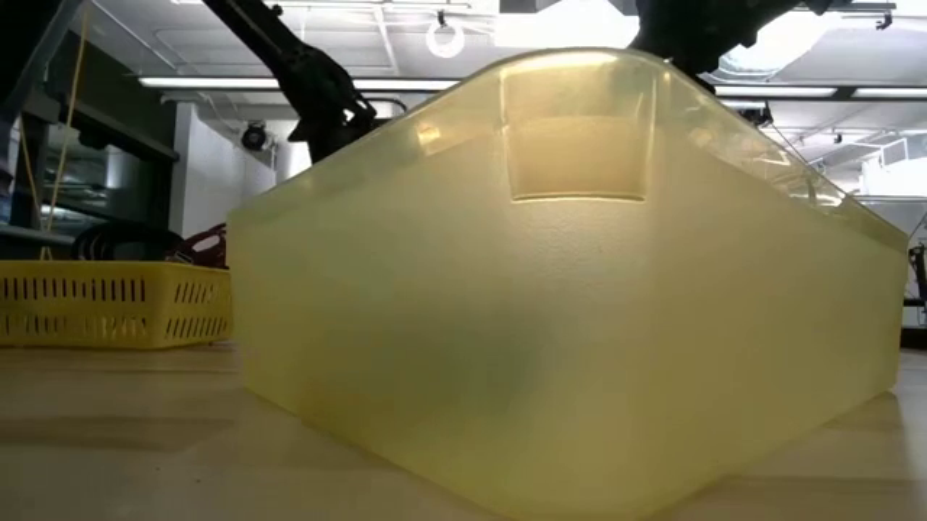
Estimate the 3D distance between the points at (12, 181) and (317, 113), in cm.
28.4
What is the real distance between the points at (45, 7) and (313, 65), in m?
0.23
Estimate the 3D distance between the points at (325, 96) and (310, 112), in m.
0.04
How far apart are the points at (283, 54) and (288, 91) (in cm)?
4.3
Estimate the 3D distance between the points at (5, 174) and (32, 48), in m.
0.11
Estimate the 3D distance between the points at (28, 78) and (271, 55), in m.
0.21
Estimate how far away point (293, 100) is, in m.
0.55
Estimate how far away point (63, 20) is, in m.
0.43
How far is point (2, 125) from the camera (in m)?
0.40
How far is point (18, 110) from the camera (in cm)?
42.0
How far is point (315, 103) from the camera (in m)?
0.52
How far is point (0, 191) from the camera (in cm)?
40.7
